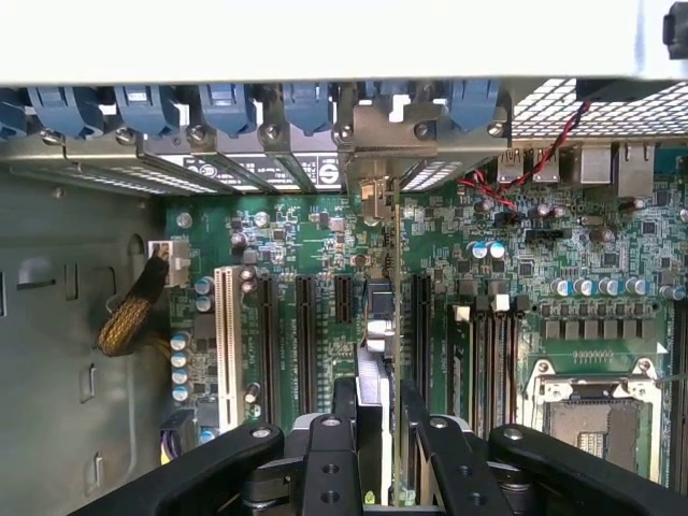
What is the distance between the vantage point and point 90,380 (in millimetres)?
172

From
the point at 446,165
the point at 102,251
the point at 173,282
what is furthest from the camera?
the point at 173,282

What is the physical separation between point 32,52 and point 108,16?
0.047ft

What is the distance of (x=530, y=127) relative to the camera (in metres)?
0.170

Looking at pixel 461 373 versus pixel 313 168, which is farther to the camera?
pixel 461 373

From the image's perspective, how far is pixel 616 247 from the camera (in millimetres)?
225

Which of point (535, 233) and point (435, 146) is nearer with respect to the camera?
point (435, 146)

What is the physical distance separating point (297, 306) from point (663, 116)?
0.576ft

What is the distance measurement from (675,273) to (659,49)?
20.0 centimetres

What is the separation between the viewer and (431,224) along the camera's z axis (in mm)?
225

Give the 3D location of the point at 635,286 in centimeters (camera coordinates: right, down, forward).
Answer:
(15.2, 1.2, 21.8)

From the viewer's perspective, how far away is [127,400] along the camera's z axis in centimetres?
19.9

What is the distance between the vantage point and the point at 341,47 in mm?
73

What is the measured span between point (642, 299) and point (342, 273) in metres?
0.163

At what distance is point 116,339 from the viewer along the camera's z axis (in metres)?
0.161

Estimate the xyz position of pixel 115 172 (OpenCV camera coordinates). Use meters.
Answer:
(-0.074, -0.030, 0.137)

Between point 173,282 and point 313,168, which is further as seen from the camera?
point 173,282

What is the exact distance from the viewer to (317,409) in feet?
0.758

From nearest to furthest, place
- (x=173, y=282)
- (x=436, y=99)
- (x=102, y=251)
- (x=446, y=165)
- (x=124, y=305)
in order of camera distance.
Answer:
1. (x=436, y=99)
2. (x=446, y=165)
3. (x=124, y=305)
4. (x=102, y=251)
5. (x=173, y=282)

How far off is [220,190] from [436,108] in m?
0.125

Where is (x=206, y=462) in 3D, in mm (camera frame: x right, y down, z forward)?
(-28, 42, 88)

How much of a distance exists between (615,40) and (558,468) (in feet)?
0.272

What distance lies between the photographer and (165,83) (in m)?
0.075
